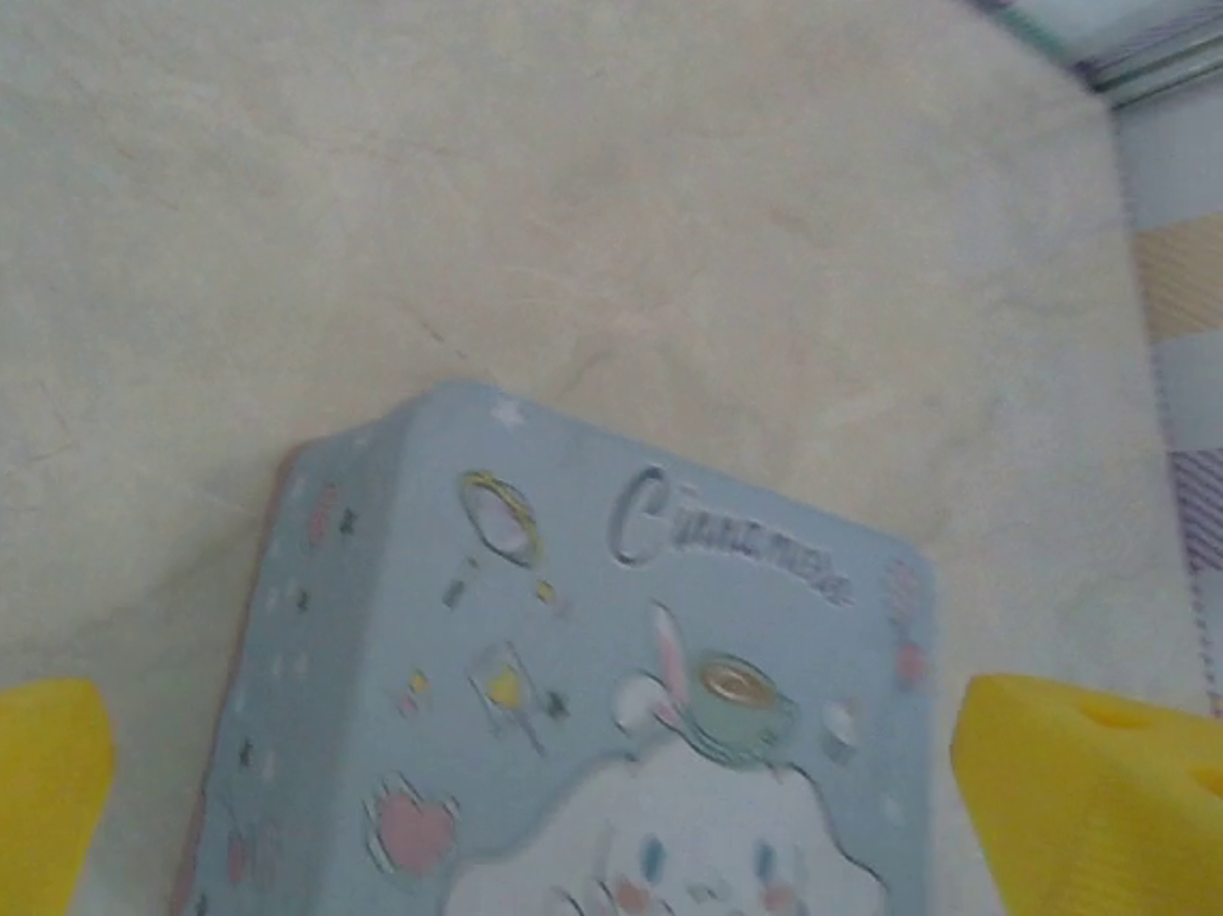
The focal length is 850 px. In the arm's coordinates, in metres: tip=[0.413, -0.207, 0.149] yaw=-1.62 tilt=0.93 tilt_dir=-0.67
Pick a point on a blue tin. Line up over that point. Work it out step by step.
Blue tin: pixel (580, 704)
Where the gripper would land: (186, 674)
Error right in the picture: about 0.053 m
Error up in the picture: about -0.005 m
Picture right, in the arm's axes = (cos(yaw), sin(yaw)) = (cos(-1.62), sin(-1.62)) = (-0.049, -0.999)
Picture up, in the arm's axes = (-sin(yaw), cos(yaw)) = (0.999, -0.049)
Move = error right * picture right + error up * picture up = 0.053 * (-0.049, -0.999) + (-0.005) * (0.999, -0.049) = (-0.008, -0.053) m
Target = tip + move = (0.413, -0.207) + (-0.008, -0.053) = (0.405, -0.260) m
Distance to move = sqrt((-0.008)^2 + (-0.053)^2) = 0.054 m
Already lined up (within 0.02 m)? 0.054 >= 0.02, so no
